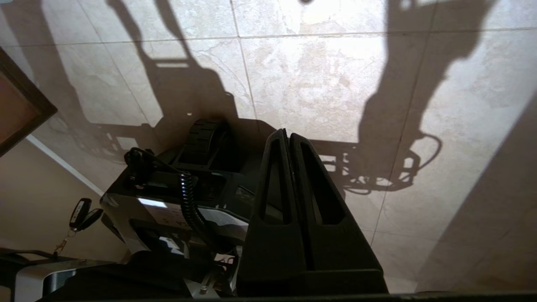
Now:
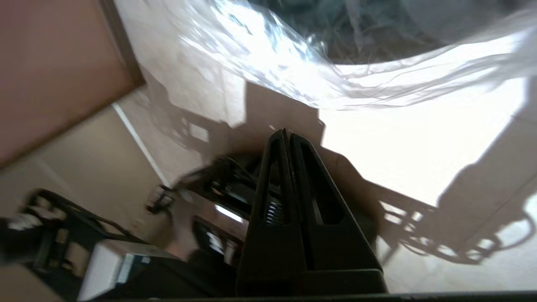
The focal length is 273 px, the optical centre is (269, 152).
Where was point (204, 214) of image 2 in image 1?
[138, 214]
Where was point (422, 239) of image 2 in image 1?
[360, 178]
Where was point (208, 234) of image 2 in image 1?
[161, 238]
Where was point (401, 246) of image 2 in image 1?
[347, 192]
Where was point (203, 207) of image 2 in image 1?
[132, 207]
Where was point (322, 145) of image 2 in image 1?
[239, 116]
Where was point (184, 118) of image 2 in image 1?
[109, 134]
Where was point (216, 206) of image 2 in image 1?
[140, 200]
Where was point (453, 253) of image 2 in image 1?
[389, 182]
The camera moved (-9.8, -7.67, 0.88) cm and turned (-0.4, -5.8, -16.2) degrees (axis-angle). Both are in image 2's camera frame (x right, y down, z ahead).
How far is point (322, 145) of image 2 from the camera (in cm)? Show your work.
Match in image 1: (239, 116)
Lens distortion: small
Corrected for the turn = (239, 116) rotated by (0.4, 5.8, 16.2) degrees = (278, 111)
Shift in x = 278 - 322 = -44 px
Pixels from centre = 278 - 269 = 9 px
Depth = (focal length · move right - pixels from centre · move ahead) / shift = (273 · (-9.8) - 9 · 0.88) / (-44) = (-2675.4 - 7.92) / (-44) = -2683.32 / (-44) = 61.0 cm
